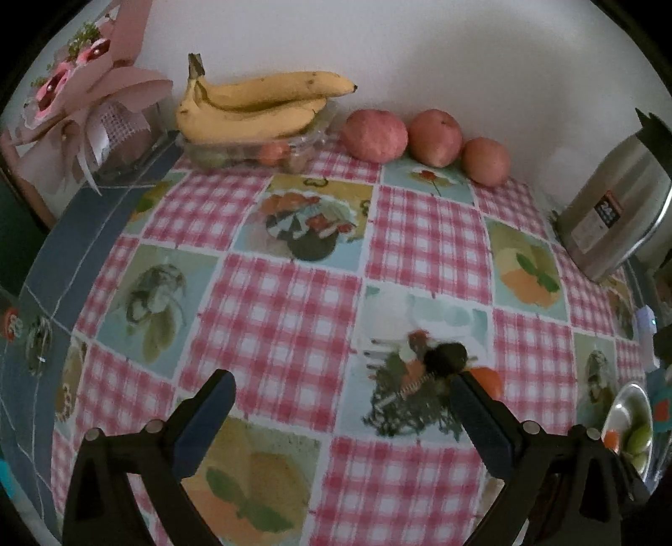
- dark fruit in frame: yes
